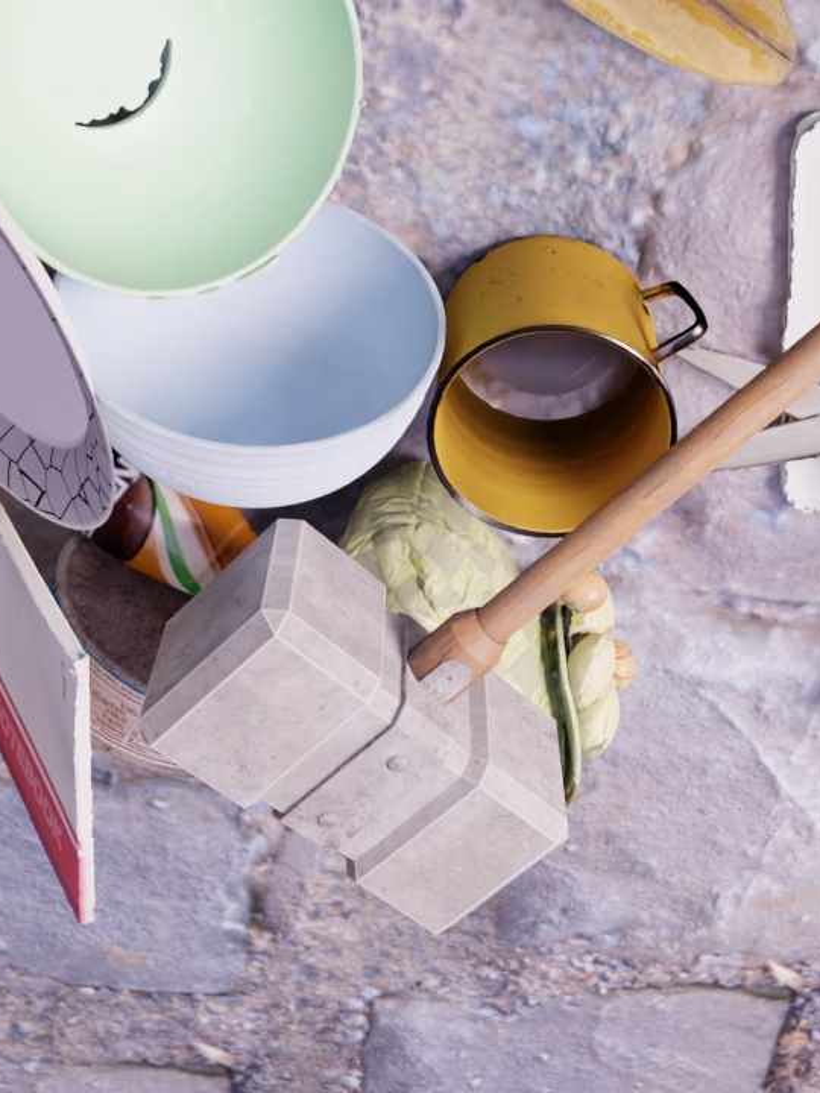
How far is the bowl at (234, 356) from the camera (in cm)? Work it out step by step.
Endpoints: (97, 411), (444, 319)
True size ≈ 14.5 cm
Apparent size = √((444 − 97)² + (411 − 319)²) = 359 px
Focal length ≈ 1390 px
Depth = focal length × true size ÷ apparent size = 1390 × 14.5 ÷ 359 = 56.1 cm
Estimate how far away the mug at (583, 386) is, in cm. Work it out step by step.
Endpoints: (554, 235), (554, 538)
True size ≈ 13.0 cm
Apparent size = 538 − 235 = 303 px
Depth = focal length × true size ÷ apparent size = 1390 × 13.0 ÷ 303 = 59.6 cm
